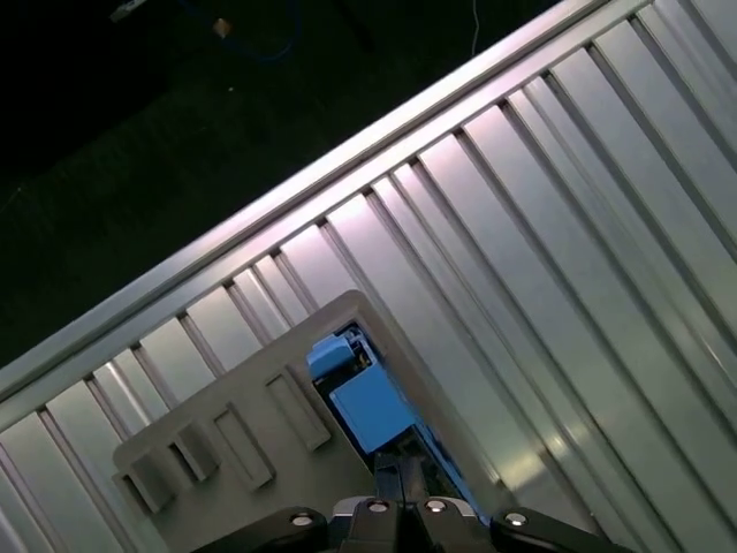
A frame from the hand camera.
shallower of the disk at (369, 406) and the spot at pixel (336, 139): The disk at (369, 406)
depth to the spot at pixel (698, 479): 32.5 cm
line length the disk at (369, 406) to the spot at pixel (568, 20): 33.2 cm
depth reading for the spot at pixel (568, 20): 33.8 cm
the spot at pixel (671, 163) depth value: 33.4 cm
